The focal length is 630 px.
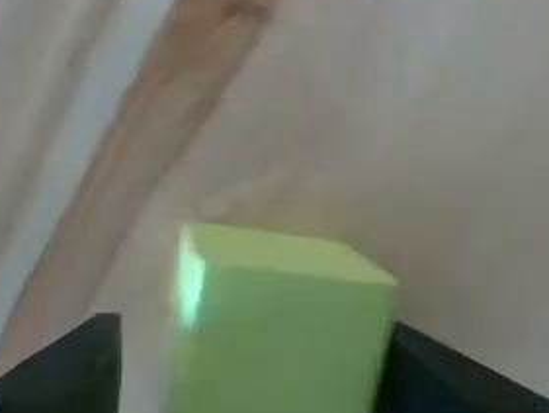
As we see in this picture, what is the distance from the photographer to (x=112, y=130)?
110 mm

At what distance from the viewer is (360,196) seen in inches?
4.75

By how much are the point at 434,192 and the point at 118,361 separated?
66 mm

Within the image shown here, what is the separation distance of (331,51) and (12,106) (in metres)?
0.057

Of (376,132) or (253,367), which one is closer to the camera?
(253,367)

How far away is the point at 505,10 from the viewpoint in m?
0.120

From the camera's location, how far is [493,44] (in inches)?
4.75

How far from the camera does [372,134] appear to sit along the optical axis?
119 mm

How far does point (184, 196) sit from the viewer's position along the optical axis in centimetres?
11.4

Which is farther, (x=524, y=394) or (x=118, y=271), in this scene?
(x=118, y=271)

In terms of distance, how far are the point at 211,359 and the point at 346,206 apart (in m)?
0.043

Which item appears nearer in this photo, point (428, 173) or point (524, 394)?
point (524, 394)

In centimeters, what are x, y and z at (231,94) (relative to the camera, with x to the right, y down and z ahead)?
(-0.8, -2.0, 11.3)

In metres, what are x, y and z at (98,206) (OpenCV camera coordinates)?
(-0.032, 0.000, 0.112)

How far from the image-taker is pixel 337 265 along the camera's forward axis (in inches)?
3.94

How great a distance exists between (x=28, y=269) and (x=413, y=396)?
6.9 centimetres

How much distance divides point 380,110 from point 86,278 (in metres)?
0.062

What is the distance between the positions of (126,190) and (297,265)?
3.6 centimetres

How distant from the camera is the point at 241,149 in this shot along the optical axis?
0.115m

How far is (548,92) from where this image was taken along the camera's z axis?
0.124m

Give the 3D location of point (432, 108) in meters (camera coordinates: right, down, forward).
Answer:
(0.028, -0.018, 0.120)
